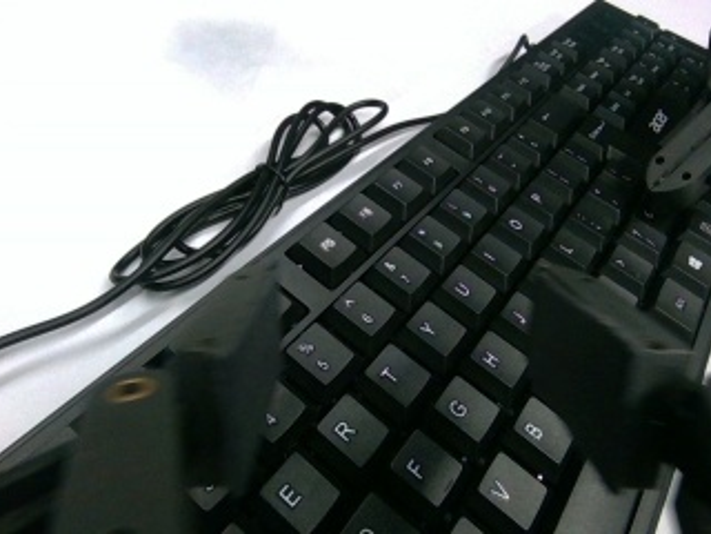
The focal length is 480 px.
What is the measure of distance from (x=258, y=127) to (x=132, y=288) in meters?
0.093

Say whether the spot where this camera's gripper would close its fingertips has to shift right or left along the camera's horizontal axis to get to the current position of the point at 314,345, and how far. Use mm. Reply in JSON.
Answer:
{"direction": "left", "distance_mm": 23}

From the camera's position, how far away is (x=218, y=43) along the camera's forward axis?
9.73 inches

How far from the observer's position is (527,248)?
0.164 metres

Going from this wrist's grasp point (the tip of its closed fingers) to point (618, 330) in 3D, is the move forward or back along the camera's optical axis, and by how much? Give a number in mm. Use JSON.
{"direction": "back", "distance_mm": 43}

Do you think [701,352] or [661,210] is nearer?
[701,352]

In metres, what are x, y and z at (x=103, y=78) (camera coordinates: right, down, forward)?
(-0.113, -0.084, 0.217)

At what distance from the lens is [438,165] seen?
17.9 cm

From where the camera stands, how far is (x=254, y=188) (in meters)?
0.175

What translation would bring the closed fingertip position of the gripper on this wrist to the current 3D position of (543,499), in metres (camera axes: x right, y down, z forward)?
(0.034, 0.049, 0.002)

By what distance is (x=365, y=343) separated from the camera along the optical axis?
13.3cm

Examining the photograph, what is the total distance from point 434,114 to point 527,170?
2.49 inches

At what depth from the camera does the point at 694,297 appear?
163mm

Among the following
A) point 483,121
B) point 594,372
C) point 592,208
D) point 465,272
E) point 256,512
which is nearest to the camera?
point 594,372

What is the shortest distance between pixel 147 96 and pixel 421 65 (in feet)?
0.451

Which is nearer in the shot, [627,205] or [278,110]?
[627,205]

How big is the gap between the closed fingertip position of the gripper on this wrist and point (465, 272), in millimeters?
45

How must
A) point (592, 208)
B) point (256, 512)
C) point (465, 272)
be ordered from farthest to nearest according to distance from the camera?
point (592, 208)
point (465, 272)
point (256, 512)

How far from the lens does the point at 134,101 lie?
211mm

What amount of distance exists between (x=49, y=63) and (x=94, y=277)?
12.7cm

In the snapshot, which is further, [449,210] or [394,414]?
[449,210]

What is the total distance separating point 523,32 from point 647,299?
202 millimetres

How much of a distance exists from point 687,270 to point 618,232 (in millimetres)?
26

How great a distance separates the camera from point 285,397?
119 mm

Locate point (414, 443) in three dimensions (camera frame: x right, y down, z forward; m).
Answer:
(0.015, 0.043, 0.118)

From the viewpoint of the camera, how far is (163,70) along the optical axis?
0.746 ft

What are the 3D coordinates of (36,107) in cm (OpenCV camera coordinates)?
(-13.1, -6.5, 19.9)
